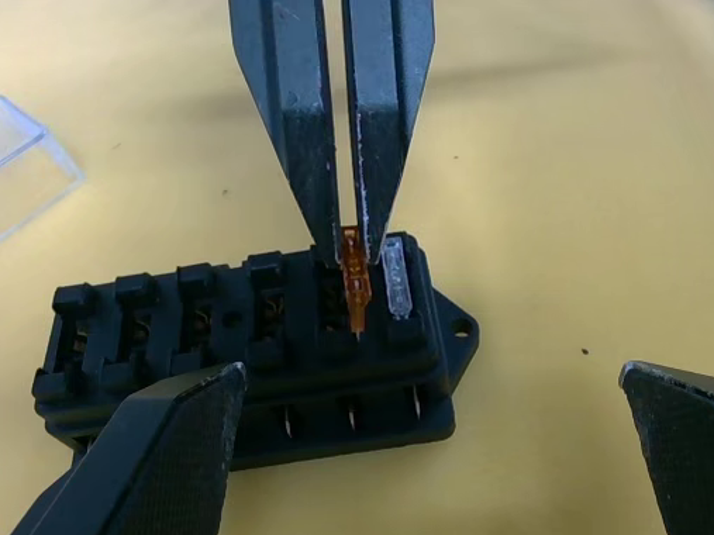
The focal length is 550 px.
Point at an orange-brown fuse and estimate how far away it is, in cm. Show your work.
Pixel: (354, 289)
Edges: (349, 225), (363, 330)
Apparent size = √((363 - 349)² + (330 - 225)²) = 106 px
Actual size ≈ 2.1 cm
Depth = focal length · actual size / apparent size = 550 · 2.1 / 106 = 10.9 cm
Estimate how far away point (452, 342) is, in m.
0.132
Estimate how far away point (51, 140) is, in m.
0.185
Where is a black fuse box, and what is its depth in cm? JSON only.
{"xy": [254, 349], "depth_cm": 11.3}
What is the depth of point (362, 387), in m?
0.115
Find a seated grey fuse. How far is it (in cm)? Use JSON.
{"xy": [395, 278], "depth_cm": 11.9}
